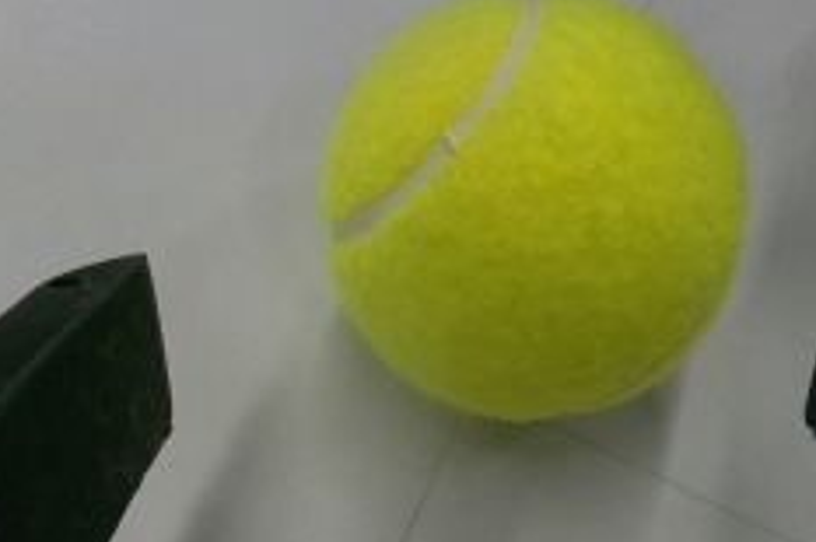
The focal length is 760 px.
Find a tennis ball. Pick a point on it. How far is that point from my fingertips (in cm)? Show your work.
Where the fingertips would meet: pixel (474, 327), depth ≈ 10.8 cm
Tennis ball: pixel (537, 173), depth ≈ 9.4 cm
Ahead = object depth - fingertip depth = 9.4 - 10.8 = -1.4 cm
Right of the fingertips ≈ 0.7 cm
Down from the fingertips ≈ -1.9 cm
Total distance = sqrt(ahead^2 + right^2 + down^2) = sqrt((-1.4)^2 + 0.7^2 + (-1.9)^2) = 2.5 cm
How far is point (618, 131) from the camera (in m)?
0.095
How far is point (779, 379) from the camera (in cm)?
16.2
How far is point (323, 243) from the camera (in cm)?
15.5
